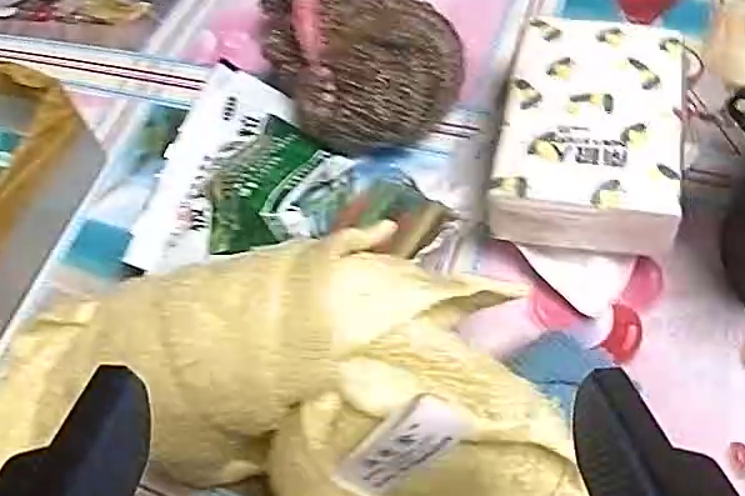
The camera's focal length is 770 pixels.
Which thirds line could the white lemon-print tissue pack reach without crossing the centre of the frame: right or left? Format: JSON
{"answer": "right"}

Seen through the back of a slide of this image, which side holds the white lemon-print tissue pack, left or right? Format: JSON
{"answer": "left"}

